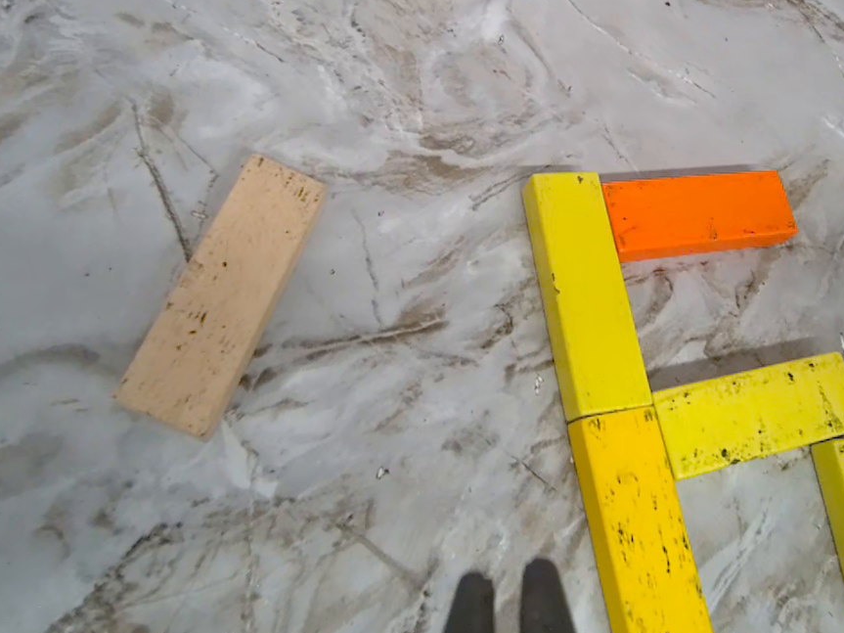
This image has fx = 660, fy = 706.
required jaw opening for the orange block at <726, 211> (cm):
3
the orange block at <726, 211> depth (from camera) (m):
0.28
